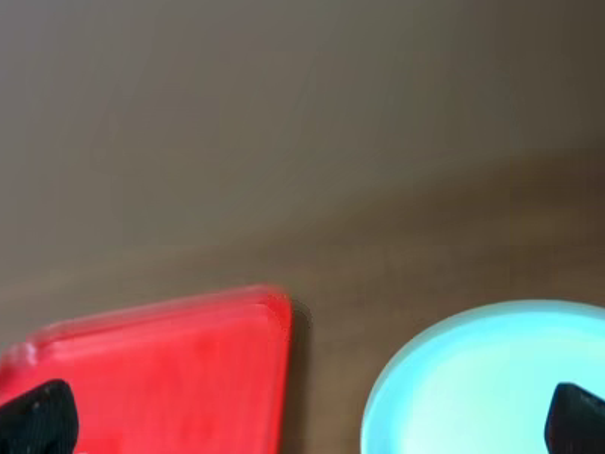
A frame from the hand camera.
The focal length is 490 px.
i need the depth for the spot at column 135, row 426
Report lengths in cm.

It's about 37 centimeters away.

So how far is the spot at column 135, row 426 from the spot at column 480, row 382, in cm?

Somewhere around 25 centimeters.

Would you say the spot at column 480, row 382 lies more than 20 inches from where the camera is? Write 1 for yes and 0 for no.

0

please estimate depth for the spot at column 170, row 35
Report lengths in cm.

Its depth is about 54 centimeters.

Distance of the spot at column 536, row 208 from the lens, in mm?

Looks like 488 millimeters.

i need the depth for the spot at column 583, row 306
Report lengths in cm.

35 centimeters or so.

